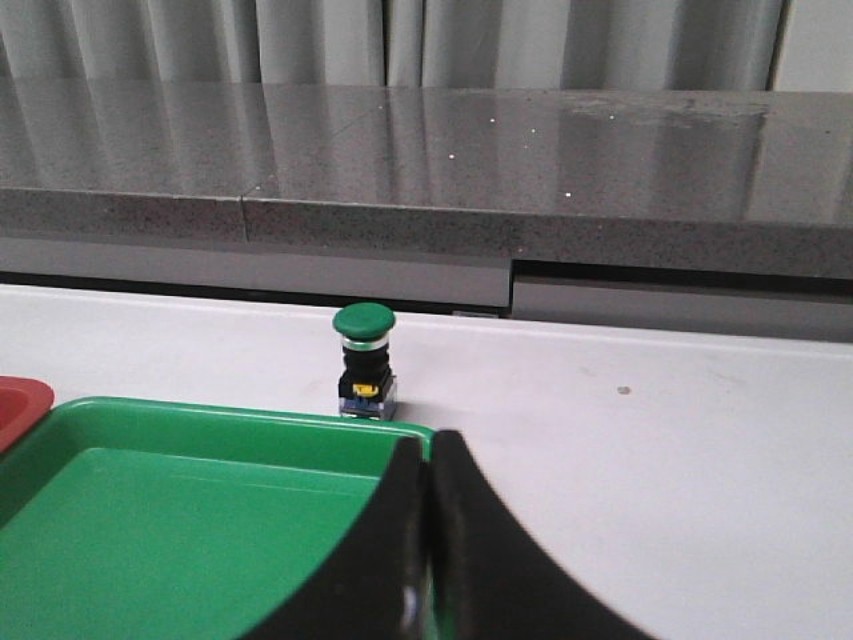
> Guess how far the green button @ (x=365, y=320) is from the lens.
0.396 meters
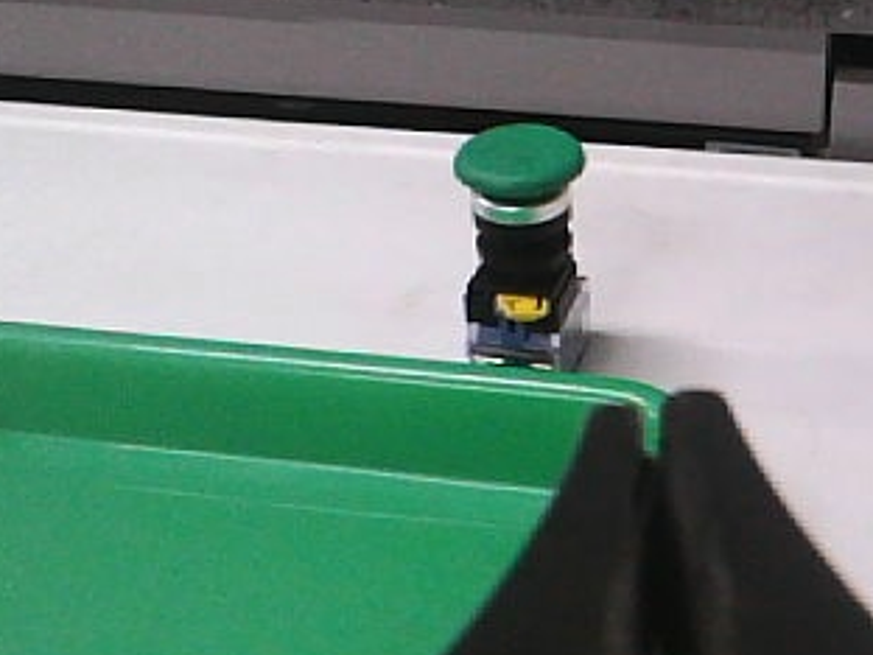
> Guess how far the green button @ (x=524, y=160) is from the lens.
0.397 meters
